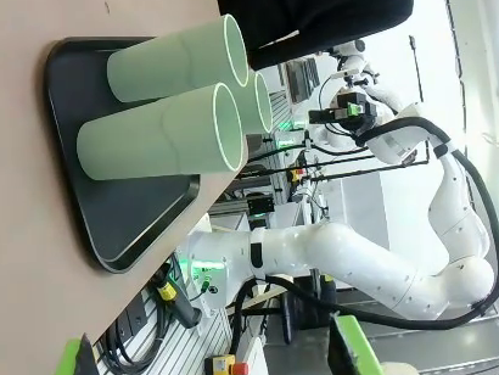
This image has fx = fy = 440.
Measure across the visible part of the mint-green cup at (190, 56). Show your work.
Actual size: about 16.9 cm
Endpoints: (107, 68), (245, 49)
Size in pixels = sqrt((245 - 107)^2 + (68 - 49)^2) = 139 px
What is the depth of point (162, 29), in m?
0.703
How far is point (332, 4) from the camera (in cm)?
115.0
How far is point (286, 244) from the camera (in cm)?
98.1
